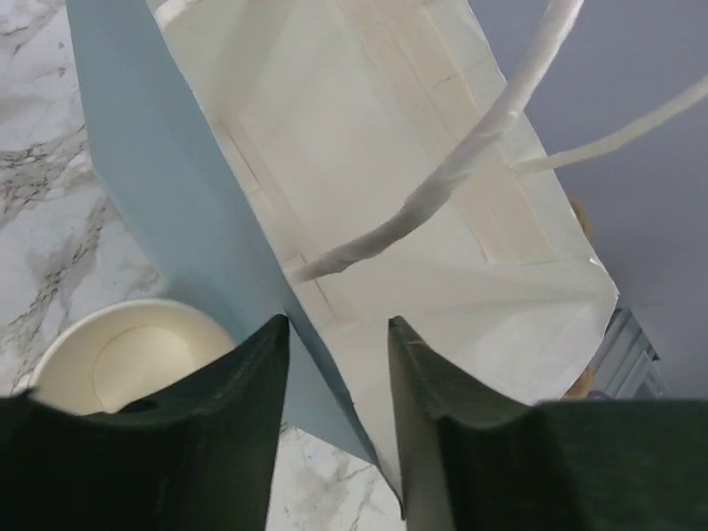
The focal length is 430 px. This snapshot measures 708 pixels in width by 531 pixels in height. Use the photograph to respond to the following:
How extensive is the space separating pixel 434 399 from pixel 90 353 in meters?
0.17

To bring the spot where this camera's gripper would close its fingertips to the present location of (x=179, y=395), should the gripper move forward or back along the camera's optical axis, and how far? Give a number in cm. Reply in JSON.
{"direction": "back", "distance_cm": 6.8}

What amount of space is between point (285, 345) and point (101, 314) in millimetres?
100

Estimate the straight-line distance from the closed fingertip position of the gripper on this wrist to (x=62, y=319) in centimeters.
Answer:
26.1

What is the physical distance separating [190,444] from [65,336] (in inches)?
5.88

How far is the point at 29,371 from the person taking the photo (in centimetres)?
29.7

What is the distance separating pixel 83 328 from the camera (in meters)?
0.18

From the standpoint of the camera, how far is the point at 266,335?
4.77 inches

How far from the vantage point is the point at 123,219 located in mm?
331

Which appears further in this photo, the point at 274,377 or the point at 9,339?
the point at 9,339

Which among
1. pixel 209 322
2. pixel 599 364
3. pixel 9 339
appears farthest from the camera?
pixel 599 364

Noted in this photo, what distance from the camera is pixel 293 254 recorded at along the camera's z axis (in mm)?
378

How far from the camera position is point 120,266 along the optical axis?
1.080 ft

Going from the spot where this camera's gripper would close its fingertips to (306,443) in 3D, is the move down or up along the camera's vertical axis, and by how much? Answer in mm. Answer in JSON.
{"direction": "down", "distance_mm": 131}

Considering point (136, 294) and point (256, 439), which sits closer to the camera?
point (256, 439)

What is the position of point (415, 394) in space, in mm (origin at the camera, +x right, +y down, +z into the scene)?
(11, 23, 81)

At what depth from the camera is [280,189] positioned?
1.180 feet

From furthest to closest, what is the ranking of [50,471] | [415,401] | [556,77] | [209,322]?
[556,77], [209,322], [415,401], [50,471]

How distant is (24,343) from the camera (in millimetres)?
298

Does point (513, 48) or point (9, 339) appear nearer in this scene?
point (9, 339)

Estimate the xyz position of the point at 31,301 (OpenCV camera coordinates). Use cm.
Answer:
(-23.0, 2.2, 30.2)

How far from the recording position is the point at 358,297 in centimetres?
36.4

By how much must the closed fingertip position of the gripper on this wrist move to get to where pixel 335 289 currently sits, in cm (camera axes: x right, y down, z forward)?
(-1.2, -0.3, 23.1)

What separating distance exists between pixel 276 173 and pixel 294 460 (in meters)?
0.24

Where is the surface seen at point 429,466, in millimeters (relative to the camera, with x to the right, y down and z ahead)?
(11, 28, 62)

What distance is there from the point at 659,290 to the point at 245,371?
58.3 cm

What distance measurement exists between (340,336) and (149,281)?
6.38 inches
